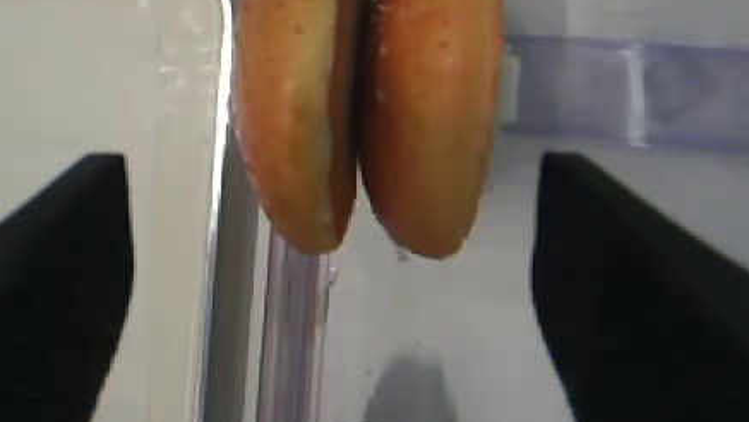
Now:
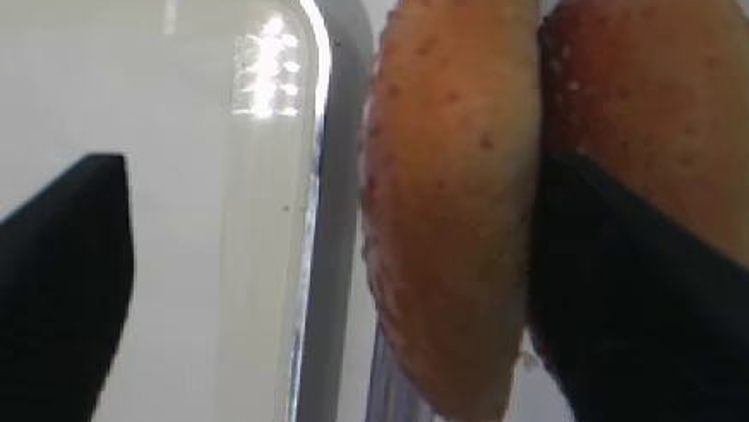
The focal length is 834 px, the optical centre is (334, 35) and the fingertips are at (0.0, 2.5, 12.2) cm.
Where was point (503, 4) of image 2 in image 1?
out of view
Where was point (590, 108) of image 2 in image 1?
[390, 22]
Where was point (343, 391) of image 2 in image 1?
[253, 291]
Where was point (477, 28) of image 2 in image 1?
out of view
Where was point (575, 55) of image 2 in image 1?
out of view
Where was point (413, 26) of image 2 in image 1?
out of view
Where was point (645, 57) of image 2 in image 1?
out of view
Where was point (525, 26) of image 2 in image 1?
out of view
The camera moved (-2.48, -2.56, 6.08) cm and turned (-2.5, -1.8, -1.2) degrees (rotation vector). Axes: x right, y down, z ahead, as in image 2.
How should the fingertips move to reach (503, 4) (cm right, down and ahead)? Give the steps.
Match in image 1: out of view, so can't triangulate
Depth by eye ≈ 13.8 cm
Right of the camera = (x - centre x) * depth / focal length = (503 - 334) * 13.8 / 834 = 2.8 cm
Down from the camera = (y - centre y) * depth / focal length = (4 - 35) * 13.8 / 834 = -0.5 cm
From the fingertips = (right, down, depth) - fingertips = (2.8, -0.5, 13.8) - (0.0, 2.5, 12.2) = (2.8, -3.0, 1.6) cm
Between the fingers? no
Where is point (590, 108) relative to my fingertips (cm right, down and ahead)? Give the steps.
Match in image 1: (390, 22)
Lens distortion: small
Corrected for the turn = (390, 22) rotated by (2.5, 1.8, 1.2) degrees = (417, -13)
Shift in x = 417 - 590 = -173 px
Pixels from centre = 417 - 334 = 83 px
Depth = (focal length * move right - pixels from centre * move ahead) / shift = (834 * (-2.48) - 83 * 6.08) / (-173) = (-2068.32 - 504.64) / (-173) = -2572.96 / (-173) = 14.9 cm
Right of the camera = (x - centre x) * depth / focal length = (590 - 334) * 14.9 / 834 = 4.6 cm
Down from the camera = (y - centre y) * depth / focal length = (108 - 35) * 14.9 / 834 = 1.3 cm
From the fingertips = (right, down, depth) - fingertips = (4.6, 1.3, 14.9) - (0.0, 2.5, 12.2) = (4.6, -1.2, 2.7) cm
Between the fingers? no
